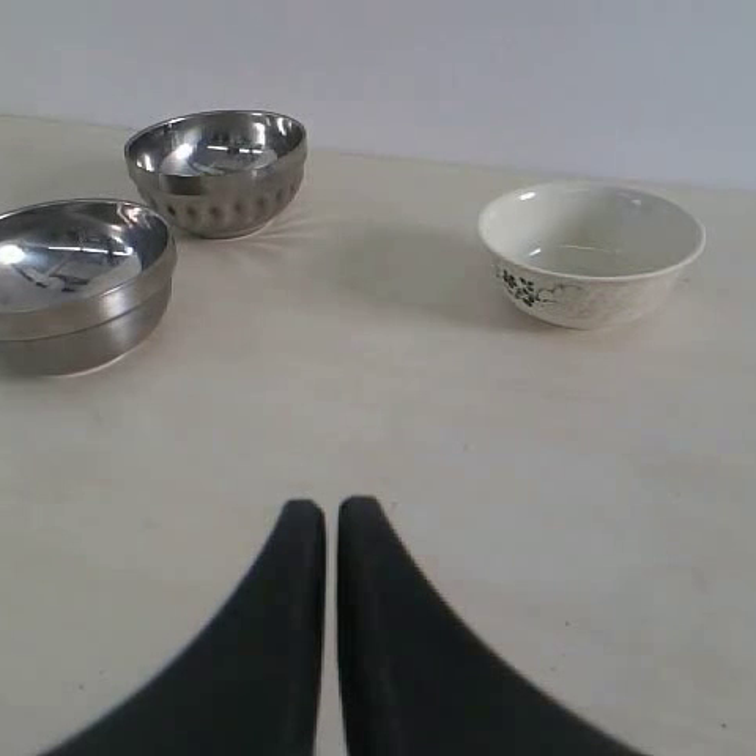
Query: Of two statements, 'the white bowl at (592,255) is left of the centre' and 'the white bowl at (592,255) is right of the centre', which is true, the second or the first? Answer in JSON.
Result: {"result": "the second"}
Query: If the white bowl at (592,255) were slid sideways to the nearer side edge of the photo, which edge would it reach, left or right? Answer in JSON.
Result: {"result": "right"}
